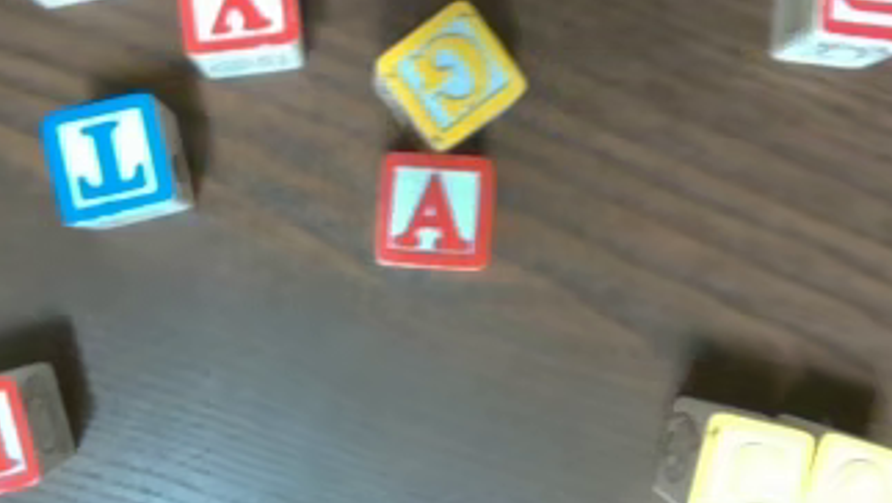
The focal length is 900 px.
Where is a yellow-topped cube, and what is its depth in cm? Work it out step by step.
Position in the image: (451, 84)
Opposite edges: (402, 114), (499, 41)
Span in pixels = √((499 − 402)² + (114 − 41)²) = 121 px
Actual span ≈ 3.2 cm
Depth = focal length × actual span ÷ span in pixels = 900 × 3.2 ÷ 121 = 23.8 cm
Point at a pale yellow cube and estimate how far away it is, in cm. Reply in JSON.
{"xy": [863, 487], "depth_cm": 24.4}
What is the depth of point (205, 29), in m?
0.236
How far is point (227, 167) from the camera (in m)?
0.267
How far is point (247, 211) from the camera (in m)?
0.267
